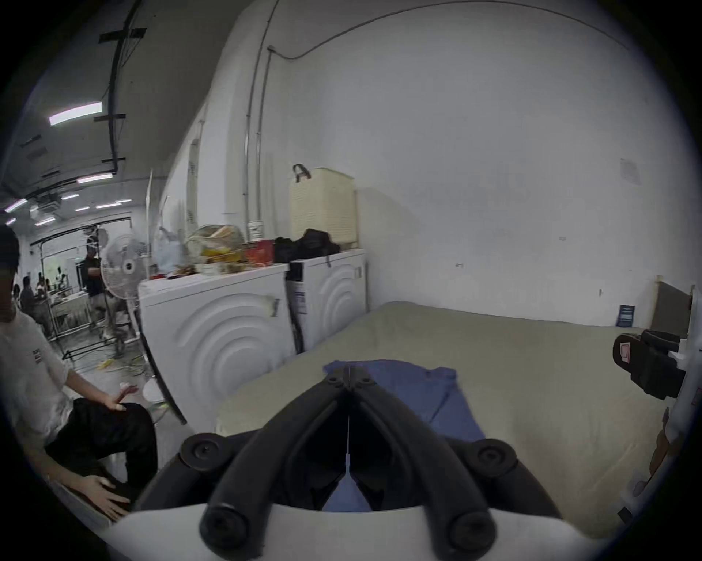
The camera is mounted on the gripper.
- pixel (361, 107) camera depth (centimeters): 122.5
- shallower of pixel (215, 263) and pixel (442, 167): pixel (215, 263)
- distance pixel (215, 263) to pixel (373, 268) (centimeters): 105.5
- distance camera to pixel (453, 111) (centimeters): 90.4
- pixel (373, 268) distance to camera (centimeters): 148.2
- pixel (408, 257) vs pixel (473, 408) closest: pixel (473, 408)
